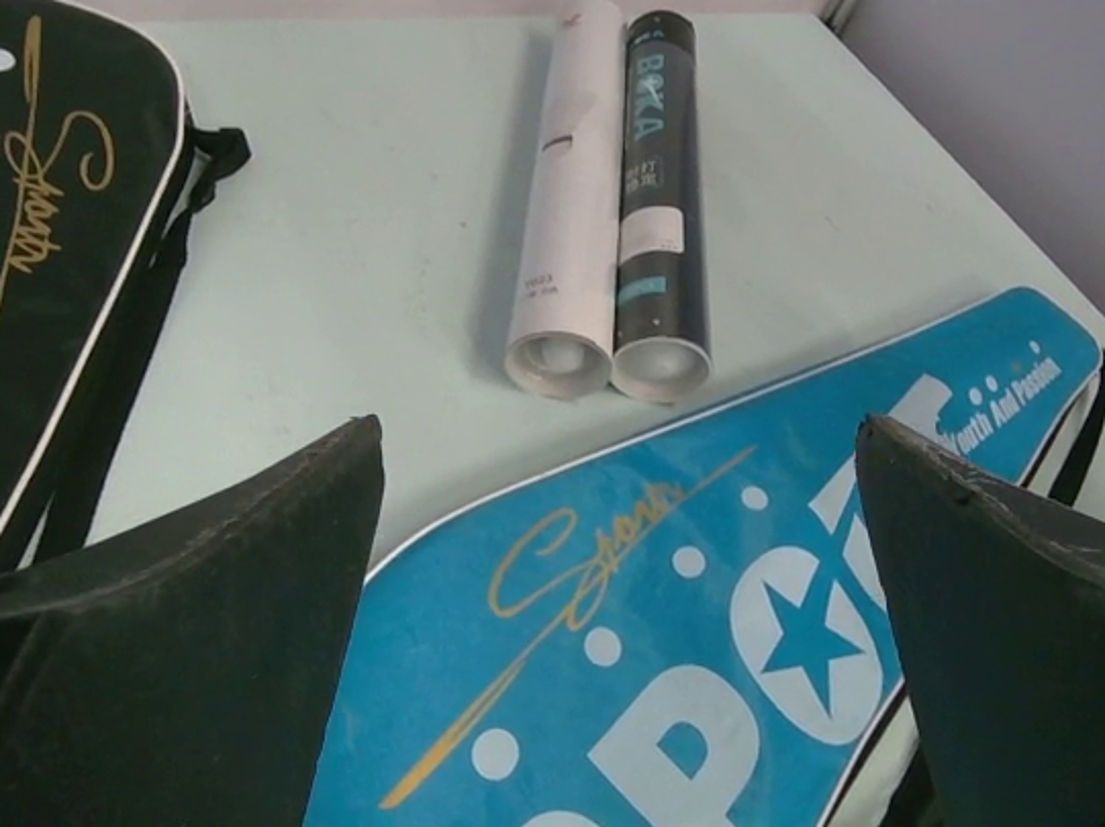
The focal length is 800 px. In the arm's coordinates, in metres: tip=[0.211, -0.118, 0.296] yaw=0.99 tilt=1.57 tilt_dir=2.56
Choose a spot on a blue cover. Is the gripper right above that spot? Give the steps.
Blue cover: pixel (640, 638)
Where the gripper would land: (439, 756)
Error right in the picture ≈ 0.092 m
Error up in the picture ≈ 0.060 m
Picture right, in the arm's axes = (cos(yaw), sin(yaw)) = (cos(0.99), sin(0.99)) = (0.549, 0.836)
Picture up, in the arm's axes = (-sin(yaw), cos(yaw)) = (-0.836, 0.549)
Move = error right × picture right + error up × picture up = 0.092 × (0.549, 0.836) + 0.060 × (-0.836, 0.549) = (0.000, 0.110) m
Target = tip + move = (0.211, -0.118) + (0.000, 0.110) = (0.211, -0.008) m
Length of the move = √(0.000² + 0.110²) = 0.110 m
Lined up (within 0.02 m)? 0.110 ≥ 0.02, so no
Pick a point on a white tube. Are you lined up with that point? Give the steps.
White tube: pixel (564, 315)
Where the gripper would land: (439, 756)
Error right in the picture ≈ 0.035 m
Error up in the picture ≈ 0.231 m
Picture right, in the arm's axes = (cos(yaw), sin(yaw)) = (cos(0.99), sin(0.99)) = (0.549, 0.836)
Picture up, in the arm's axes = (-sin(yaw), cos(yaw)) = (-0.836, 0.549)
Move = error right × picture right + error up × picture up = 0.035 × (0.549, 0.836) + 0.231 × (-0.836, 0.549) = (-0.174, 0.156) m
Target = tip + move = (0.211, -0.118) + (-0.174, 0.156) = (0.037, 0.038) m
Length of the move = √((-0.174)² + 0.156²) = 0.234 m
Lined up (within 0.02 m)? 0.234 ≥ 0.02, so no
